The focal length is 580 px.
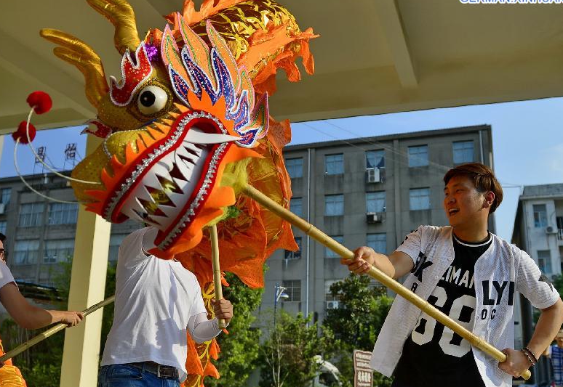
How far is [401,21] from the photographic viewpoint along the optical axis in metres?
4.24

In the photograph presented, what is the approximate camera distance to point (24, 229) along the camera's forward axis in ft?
63.7

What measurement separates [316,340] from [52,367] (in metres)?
4.17

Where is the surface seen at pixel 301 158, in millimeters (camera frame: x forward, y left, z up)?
(16201, -559, 972)

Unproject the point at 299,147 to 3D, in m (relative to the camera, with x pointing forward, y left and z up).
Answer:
(16.29, -0.50, 1.30)

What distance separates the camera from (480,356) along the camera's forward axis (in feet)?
5.74

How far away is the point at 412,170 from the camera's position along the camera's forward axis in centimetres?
1542

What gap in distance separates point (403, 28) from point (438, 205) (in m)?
11.1

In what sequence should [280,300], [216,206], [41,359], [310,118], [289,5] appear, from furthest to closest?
[280,300], [41,359], [310,118], [289,5], [216,206]

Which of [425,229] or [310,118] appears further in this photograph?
[310,118]

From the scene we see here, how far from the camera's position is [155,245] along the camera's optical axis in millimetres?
1511

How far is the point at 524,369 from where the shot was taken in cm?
173

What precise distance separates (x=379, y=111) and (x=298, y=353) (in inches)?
224

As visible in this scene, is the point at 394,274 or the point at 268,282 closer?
the point at 394,274

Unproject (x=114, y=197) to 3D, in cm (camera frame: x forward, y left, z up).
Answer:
(135, 39, -1)

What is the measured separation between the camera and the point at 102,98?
5.42 ft

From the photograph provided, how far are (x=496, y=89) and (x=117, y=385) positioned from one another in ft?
12.9

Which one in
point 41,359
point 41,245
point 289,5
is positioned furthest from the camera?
point 41,245

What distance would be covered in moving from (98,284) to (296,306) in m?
10.3

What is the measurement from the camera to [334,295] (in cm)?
1115

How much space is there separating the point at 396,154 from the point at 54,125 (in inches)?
432

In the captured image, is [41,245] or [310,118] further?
[41,245]

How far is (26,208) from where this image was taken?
19866 millimetres
